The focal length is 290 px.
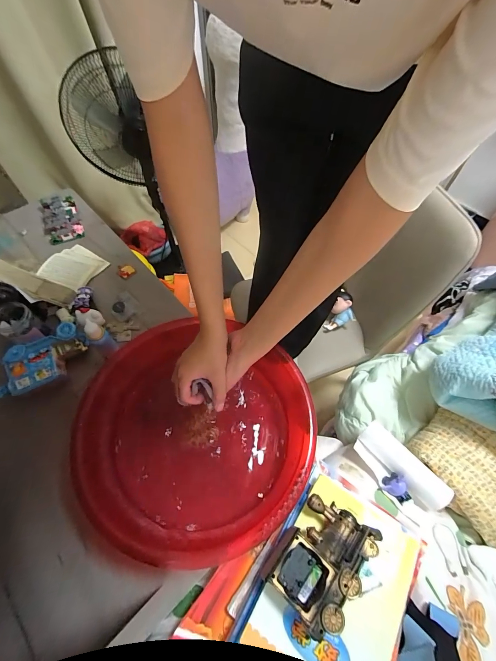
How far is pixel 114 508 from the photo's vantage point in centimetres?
38.5

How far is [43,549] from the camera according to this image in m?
0.427

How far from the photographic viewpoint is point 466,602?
0.469 metres

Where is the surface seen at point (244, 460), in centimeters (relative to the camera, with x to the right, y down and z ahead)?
(-0.7, 22.0, 48.2)

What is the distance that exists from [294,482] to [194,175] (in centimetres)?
39.7

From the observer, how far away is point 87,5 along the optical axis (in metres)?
1.023

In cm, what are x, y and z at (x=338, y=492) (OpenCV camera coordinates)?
(16.8, 30.1, 53.2)

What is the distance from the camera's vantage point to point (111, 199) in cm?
145.7

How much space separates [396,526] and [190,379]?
0.457m

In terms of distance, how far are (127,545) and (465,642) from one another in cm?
53.1

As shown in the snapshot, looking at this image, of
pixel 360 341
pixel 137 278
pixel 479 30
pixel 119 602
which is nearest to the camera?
pixel 479 30

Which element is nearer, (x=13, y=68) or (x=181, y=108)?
(x=181, y=108)

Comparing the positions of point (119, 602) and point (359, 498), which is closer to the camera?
point (119, 602)

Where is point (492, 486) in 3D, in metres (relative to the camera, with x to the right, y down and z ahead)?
(0.442, 0.282, 0.517)

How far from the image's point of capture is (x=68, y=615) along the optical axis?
15.62 inches

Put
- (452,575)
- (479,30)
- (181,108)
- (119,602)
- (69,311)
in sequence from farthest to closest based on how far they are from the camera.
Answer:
(69,311) → (452,575) → (119,602) → (181,108) → (479,30)

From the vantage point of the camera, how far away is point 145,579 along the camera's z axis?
411 mm

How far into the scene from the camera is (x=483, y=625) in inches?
17.99

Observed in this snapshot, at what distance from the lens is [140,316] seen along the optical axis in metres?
0.641

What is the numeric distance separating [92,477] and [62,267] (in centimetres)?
51.7

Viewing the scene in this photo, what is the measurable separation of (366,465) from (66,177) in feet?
5.147

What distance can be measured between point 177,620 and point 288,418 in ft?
1.142
